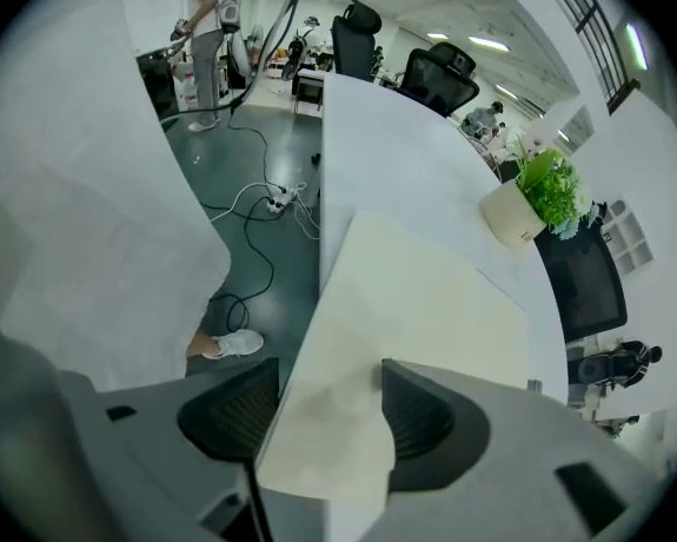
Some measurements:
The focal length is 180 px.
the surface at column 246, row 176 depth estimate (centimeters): 108.2
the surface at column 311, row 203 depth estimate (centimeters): 112.4
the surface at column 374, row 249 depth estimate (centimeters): 15.0
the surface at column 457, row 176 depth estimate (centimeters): 29.8
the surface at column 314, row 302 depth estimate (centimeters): 90.3
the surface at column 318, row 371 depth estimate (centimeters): 10.3
